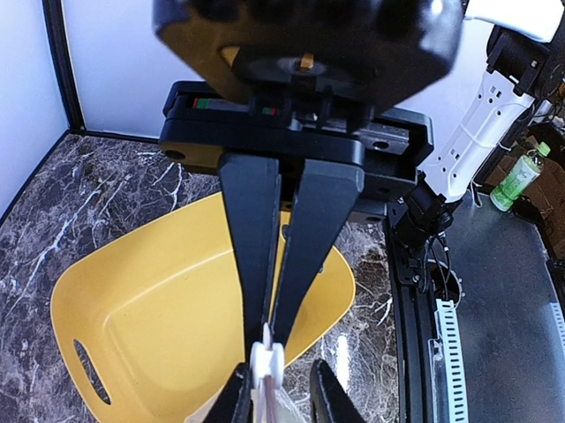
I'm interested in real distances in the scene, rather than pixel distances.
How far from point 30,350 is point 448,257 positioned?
70.1 cm

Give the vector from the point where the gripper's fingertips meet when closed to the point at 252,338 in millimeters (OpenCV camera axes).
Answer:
(-11, -10, 7)

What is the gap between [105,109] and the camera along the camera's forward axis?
0.608m

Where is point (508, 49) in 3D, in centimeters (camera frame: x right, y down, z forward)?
(27.1, -18.9, 24.2)

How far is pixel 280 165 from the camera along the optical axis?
100 millimetres

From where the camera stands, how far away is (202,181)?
0.542m

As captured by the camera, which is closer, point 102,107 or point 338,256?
point 338,256

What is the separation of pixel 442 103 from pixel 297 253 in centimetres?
62.8

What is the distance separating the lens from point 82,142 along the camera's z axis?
0.560 metres

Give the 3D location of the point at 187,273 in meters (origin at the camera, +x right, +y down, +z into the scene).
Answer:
(-0.125, 0.087, 0.414)

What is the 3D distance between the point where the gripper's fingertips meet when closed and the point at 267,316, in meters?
0.021

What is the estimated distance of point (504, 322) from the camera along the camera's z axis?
436 millimetres

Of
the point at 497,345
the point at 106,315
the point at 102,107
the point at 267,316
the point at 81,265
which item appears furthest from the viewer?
the point at 102,107

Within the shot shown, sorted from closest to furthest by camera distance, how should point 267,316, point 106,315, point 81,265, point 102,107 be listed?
point 267,316, point 81,265, point 106,315, point 102,107

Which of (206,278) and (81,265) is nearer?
(81,265)

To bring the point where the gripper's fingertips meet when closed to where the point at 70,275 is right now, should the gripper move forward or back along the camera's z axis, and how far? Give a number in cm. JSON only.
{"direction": "forward", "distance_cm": 18.0}

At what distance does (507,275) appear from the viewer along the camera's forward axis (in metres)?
0.509

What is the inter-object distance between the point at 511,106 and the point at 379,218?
288mm

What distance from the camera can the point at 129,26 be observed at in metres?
0.466

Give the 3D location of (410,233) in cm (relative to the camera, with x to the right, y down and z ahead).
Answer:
(22.9, 3.4, 47.7)

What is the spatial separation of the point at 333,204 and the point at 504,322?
58.2cm

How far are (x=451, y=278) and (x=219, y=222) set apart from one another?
0.424 meters

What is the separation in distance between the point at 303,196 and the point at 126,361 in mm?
361

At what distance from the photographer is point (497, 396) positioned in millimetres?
346

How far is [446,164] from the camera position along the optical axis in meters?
0.371

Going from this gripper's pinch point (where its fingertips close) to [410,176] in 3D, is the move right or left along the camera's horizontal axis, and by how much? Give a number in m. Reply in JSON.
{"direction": "right", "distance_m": 0.052}
